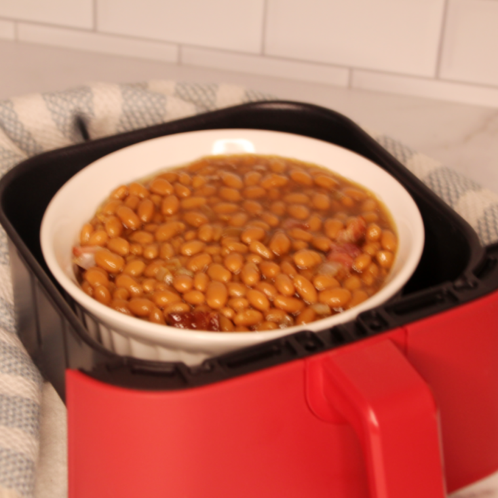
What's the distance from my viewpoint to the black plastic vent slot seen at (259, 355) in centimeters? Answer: 43.8 cm
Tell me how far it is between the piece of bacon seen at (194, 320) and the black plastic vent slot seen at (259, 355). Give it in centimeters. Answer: 6.4 cm
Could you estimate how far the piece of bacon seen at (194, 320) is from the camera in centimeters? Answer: 49.4 cm
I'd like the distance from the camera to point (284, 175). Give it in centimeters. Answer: 60.4 cm
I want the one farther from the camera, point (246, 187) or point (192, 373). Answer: point (246, 187)
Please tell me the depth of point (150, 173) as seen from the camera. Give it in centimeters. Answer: 61.0 cm
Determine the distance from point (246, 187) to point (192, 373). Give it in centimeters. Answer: 18.4 cm
